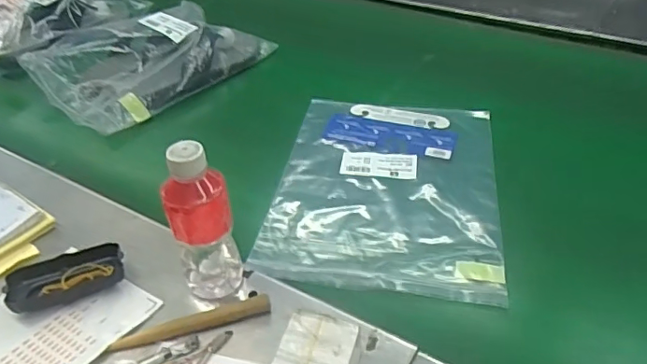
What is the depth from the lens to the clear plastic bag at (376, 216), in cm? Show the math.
Edge pixels: (247, 259), (504, 258)
Physical span across the line of sight: about 33.5 cm
Apparent span = sqrt((504 - 247)^2 + (259 - 258)^2) = 257 px
Focal length: about 540 px
Depth = focal length * physical span / apparent span = 540 * 33.5 / 257 = 70.4 cm
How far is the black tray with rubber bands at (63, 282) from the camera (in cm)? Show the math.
Edge pixels: (4, 299), (122, 260)
Physical span across the line of sight: about 13.0 cm
Apparent span = sqrt((122 - 4)^2 + (299 - 260)^2) = 124 px
Depth = focal length * physical span / apparent span = 540 * 13.0 / 124 = 56.6 cm
